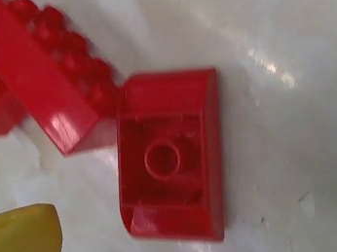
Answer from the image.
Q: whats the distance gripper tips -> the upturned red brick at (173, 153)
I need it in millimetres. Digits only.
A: 44
